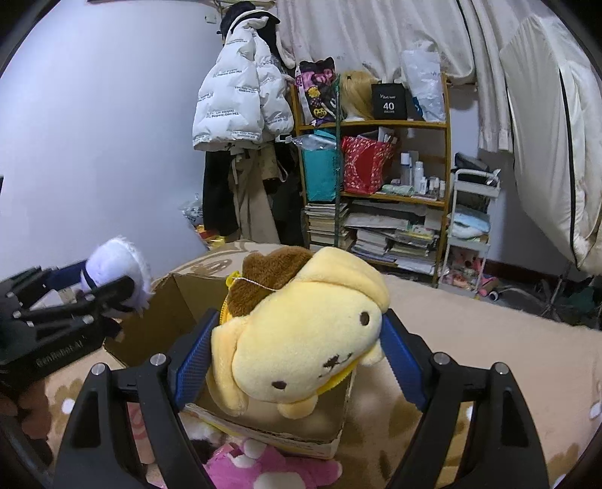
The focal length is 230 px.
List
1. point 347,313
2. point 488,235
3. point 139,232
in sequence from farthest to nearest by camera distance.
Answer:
point 139,232 → point 488,235 → point 347,313

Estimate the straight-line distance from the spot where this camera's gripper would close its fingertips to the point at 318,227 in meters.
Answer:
1.02

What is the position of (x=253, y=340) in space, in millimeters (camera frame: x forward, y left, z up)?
(86, 19, -36)

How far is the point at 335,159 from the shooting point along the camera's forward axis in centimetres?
93.7

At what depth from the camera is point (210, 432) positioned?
16.1 centimetres

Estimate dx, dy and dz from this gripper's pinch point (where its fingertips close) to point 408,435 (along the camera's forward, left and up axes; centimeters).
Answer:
(3.4, -11.1, -15.6)

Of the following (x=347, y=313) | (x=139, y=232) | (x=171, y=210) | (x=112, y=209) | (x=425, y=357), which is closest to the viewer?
(x=425, y=357)

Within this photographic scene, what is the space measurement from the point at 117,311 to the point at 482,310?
0.49m

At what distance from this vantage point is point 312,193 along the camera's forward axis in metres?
1.07

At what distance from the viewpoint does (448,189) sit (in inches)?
29.66

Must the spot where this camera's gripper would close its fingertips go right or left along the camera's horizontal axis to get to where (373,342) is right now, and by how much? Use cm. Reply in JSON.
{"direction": "right", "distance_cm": 3.2}

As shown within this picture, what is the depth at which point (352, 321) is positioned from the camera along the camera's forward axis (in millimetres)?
90

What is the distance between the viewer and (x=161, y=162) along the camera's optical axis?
3.373 ft

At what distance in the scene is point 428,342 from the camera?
10.67 inches

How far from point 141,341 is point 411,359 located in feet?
0.93

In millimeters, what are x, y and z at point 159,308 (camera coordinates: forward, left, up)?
(252, 180, -76)

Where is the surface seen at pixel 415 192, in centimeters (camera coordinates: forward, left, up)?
(90.0, -50.2, 24.7)

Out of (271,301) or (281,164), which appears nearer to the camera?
(271,301)

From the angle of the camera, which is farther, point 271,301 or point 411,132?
point 411,132

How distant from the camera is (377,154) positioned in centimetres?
87.2

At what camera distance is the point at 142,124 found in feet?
2.86

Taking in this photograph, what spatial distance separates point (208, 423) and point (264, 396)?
15.5 centimetres

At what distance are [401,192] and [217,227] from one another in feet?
2.98

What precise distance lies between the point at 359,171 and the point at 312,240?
442mm

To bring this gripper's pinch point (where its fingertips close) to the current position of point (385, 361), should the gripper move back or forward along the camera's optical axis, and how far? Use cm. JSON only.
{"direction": "forward", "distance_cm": 13.1}

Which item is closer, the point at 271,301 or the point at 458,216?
the point at 271,301

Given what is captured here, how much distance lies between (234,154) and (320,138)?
16.32 inches
